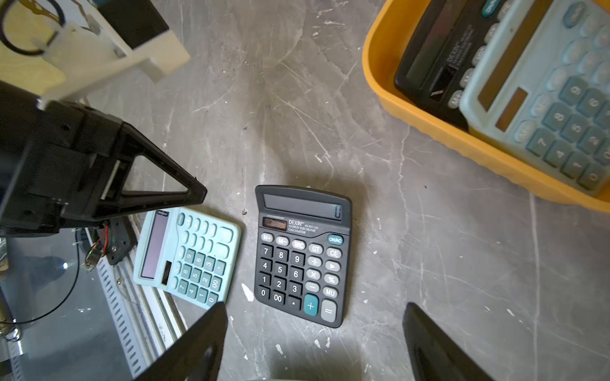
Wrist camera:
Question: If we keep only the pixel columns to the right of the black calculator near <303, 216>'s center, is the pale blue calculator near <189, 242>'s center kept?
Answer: No

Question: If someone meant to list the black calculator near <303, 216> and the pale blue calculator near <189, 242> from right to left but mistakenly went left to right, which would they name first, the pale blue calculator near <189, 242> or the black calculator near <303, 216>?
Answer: The pale blue calculator

